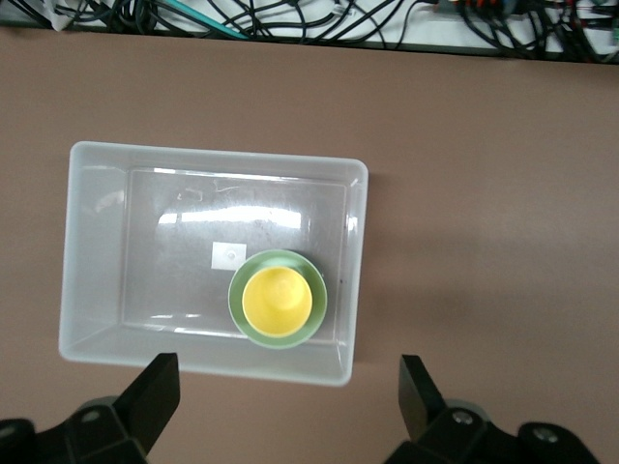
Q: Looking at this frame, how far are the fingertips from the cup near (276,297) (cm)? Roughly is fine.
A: 27
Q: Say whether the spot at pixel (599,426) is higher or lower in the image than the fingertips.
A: lower
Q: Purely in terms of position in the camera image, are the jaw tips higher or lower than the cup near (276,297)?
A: lower
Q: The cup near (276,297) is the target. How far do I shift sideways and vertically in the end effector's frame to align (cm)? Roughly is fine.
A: 3 to the left, 3 down
